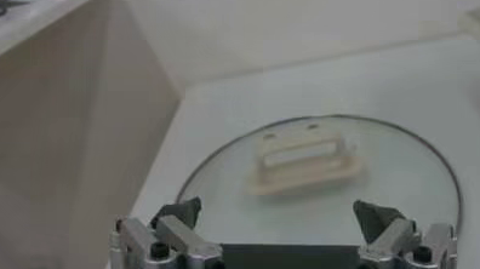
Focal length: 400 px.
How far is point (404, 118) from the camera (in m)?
0.476
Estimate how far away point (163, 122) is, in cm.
74.0
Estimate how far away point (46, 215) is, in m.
0.872
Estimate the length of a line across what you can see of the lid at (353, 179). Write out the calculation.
Actual size ≈ 27.9 cm
Edge pixels: (188, 179), (456, 179)
Size in the image = 456 - 188 = 268 px
